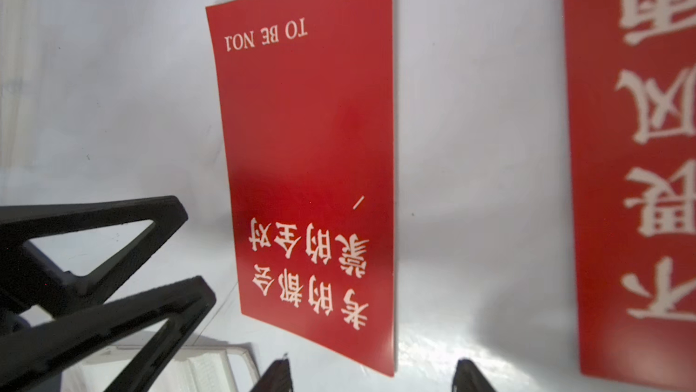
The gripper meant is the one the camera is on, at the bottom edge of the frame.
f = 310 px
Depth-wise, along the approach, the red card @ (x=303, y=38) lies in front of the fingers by 74mm.
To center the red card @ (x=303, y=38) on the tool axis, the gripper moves 27mm left and 87mm up.
